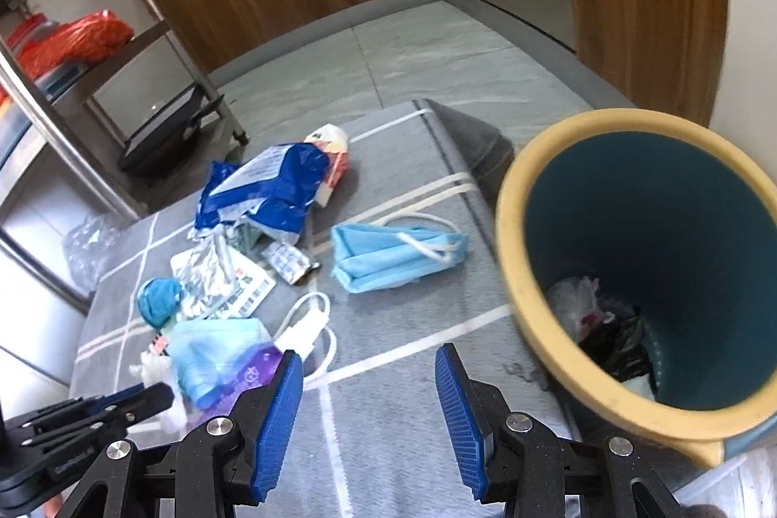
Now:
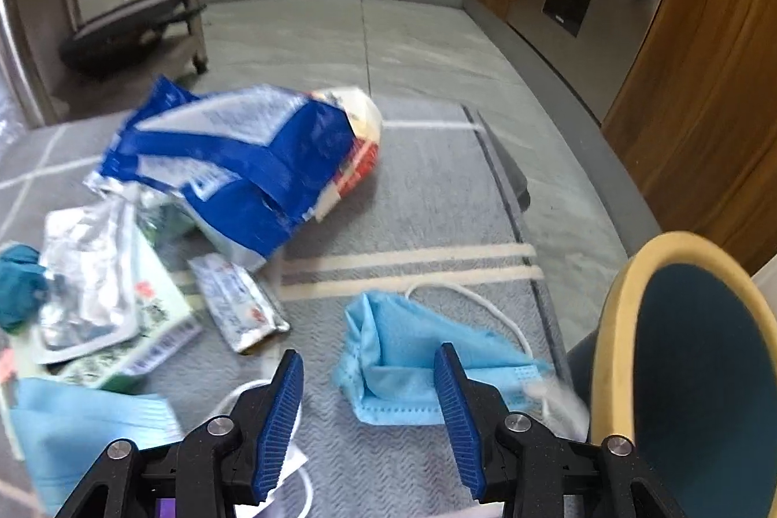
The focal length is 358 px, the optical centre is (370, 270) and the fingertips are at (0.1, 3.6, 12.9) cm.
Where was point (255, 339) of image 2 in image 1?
[301, 274]
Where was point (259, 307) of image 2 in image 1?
[301, 259]
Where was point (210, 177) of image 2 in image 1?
[257, 203]
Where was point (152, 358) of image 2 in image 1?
[249, 304]
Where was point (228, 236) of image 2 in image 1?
[275, 228]
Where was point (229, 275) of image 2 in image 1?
[283, 250]
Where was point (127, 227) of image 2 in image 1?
[221, 246]
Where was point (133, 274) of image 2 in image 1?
[231, 266]
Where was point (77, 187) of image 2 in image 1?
[182, 243]
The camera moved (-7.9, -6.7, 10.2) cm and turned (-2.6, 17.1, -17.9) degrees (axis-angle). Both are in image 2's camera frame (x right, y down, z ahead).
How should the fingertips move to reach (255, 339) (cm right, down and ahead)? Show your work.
Match in image 1: (301, 274)
Lens distortion: small
Without the rotation = (301, 274) rotated by (2.6, -17.1, 17.9) degrees = (186, 216)
Parallax in y = 216 - 339 = -123 px
Pixels from centre = 216 - 270 = -54 px
Depth = (focal length · move down - pixels from centre · move ahead) / parallax = (358 · (-6.7) - (-54) · 10.2) / (-123) = (-2398.6 - (-550.8)) / (-123) = -1847.8 / (-123) = 15.0 cm
Right of the camera ≈ -5.1 cm
Down from the camera ≈ 3.0 cm
From the fingertips = (right, down, depth) - fingertips = (-5.1, 3.0, 15.0) - (0.1, 3.6, 12.9) = (-5.2, -0.6, 2.1) cm
Between the fingers? no
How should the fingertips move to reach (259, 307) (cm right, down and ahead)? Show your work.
Match in image 1: (301, 259)
Lens distortion: small
Without the rotation = (301, 259) rotated by (2.6, -17.1, 17.9) degrees = (192, 200)
Parallax in y = 200 - 307 = -107 px
Pixels from centre = 200 - 270 = -70 px
Depth = (focal length · move down - pixels from centre · move ahead) / parallax = (358 · (-6.7) - (-70) · 10.2) / (-107) = (-2398.6 - (-714)) / (-107) = -1684.6 / (-107) = 15.7 cm
Right of the camera ≈ -5.1 cm
Down from the camera ≈ 1.7 cm
From the fingertips = (right, down, depth) - fingertips = (-5.1, 1.7, 15.7) - (0.1, 3.6, 12.9) = (-5.2, -1.9, 2.8) cm
Between the fingers? no
